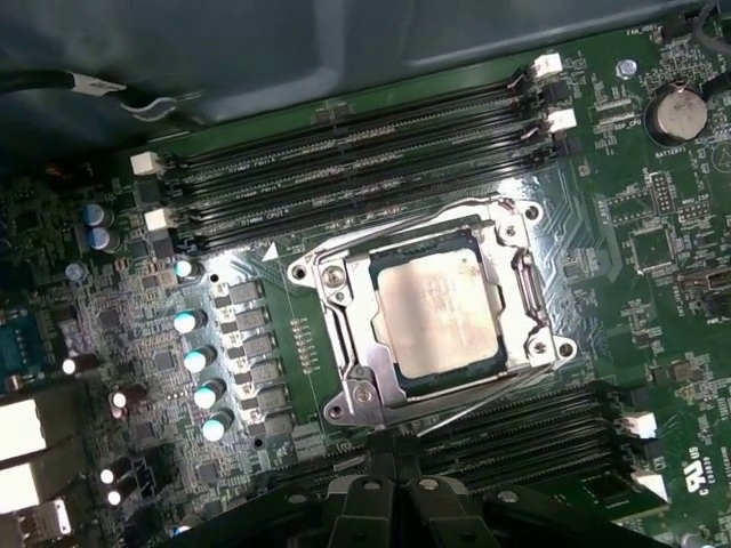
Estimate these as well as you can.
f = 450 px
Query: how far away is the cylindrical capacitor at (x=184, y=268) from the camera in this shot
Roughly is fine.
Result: 17 cm
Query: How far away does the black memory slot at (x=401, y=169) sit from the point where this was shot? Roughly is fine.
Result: 18 cm
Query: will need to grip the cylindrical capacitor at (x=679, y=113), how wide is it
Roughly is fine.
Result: 2 cm
